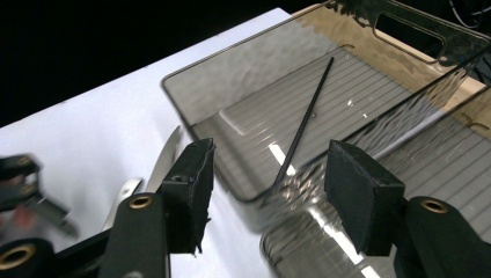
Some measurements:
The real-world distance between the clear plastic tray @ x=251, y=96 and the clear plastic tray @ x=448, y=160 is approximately 21 cm.
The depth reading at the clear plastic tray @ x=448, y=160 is 23 cm.
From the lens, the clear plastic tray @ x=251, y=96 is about 32 cm away.
